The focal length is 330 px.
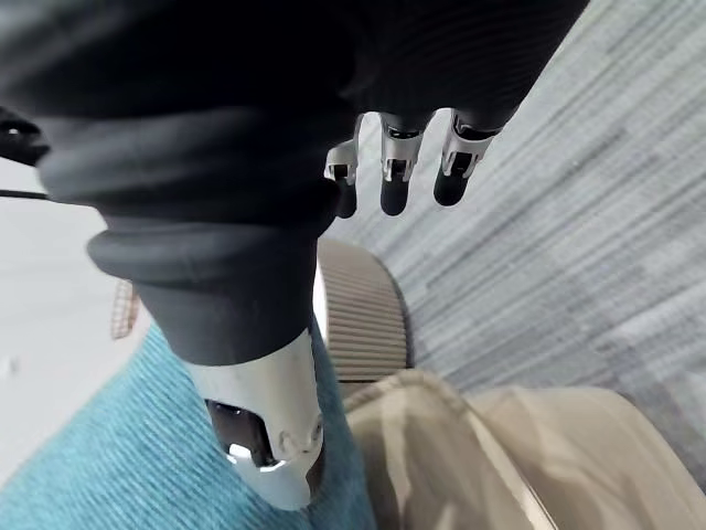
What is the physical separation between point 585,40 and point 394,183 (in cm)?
67.8

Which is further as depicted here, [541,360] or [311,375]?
[541,360]

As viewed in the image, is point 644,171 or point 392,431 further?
point 644,171

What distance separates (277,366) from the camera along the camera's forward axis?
0.220ft

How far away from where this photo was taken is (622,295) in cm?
50.4

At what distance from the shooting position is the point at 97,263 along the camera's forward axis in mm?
57

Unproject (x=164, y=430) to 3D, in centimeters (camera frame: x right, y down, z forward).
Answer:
(-5.5, 4.7, 10.2)

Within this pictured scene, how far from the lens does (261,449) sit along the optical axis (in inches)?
2.95

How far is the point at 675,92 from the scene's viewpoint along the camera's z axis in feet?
1.587

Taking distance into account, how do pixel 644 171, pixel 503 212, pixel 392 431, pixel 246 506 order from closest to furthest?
pixel 246 506 < pixel 392 431 < pixel 644 171 < pixel 503 212

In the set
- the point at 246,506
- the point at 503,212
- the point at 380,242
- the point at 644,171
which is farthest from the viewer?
the point at 380,242

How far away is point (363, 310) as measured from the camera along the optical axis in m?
0.784

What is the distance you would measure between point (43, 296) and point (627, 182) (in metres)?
1.391

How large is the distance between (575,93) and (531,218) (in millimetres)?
224

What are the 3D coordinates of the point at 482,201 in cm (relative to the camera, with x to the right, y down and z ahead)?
(28.0, -15.5, 67.5)

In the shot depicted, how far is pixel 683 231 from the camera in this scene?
46.2 cm

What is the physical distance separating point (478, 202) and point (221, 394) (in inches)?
27.71

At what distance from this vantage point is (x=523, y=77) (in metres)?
0.073

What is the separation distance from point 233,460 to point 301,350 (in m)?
0.033

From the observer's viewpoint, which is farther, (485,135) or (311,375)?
(485,135)

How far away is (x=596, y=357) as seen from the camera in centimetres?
51.3

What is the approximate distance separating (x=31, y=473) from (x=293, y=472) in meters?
0.095

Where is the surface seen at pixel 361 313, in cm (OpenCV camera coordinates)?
(4.0, 8.1, 77.3)
